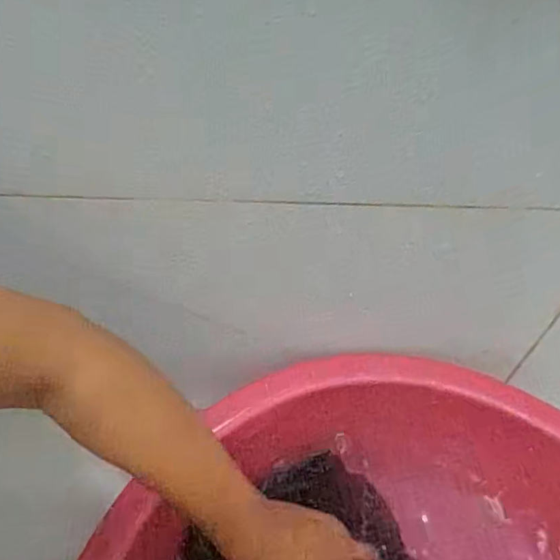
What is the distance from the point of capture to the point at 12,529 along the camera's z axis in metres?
0.499

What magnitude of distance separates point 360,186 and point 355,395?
0.800ft

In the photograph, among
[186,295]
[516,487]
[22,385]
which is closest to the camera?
[22,385]

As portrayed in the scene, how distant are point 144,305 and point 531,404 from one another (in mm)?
370

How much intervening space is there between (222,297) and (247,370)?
0.323 ft

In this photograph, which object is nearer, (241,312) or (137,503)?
(137,503)

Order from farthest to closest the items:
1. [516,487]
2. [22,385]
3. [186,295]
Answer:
[516,487] > [186,295] > [22,385]

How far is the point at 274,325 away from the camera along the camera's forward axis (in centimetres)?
46.5

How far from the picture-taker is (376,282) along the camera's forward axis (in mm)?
420

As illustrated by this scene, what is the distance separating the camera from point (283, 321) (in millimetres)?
461

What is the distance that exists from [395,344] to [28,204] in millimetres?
350

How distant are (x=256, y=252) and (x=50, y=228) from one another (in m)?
0.165

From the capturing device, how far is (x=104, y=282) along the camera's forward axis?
0.420 metres

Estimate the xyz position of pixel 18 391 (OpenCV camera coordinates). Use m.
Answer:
(-0.147, 0.061, 0.273)

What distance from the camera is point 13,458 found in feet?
1.679

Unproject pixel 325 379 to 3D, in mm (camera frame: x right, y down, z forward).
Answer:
(42, 92, 476)

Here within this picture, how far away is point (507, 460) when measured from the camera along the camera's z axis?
1.594 ft

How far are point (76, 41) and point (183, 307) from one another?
10.96 inches

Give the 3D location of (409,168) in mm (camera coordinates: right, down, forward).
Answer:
(89, -78, 332)

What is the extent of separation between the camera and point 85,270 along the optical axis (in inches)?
16.11

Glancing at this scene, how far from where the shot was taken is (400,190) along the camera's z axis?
349 millimetres

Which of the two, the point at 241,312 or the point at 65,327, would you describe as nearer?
the point at 65,327

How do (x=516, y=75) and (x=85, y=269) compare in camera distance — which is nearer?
(x=516, y=75)
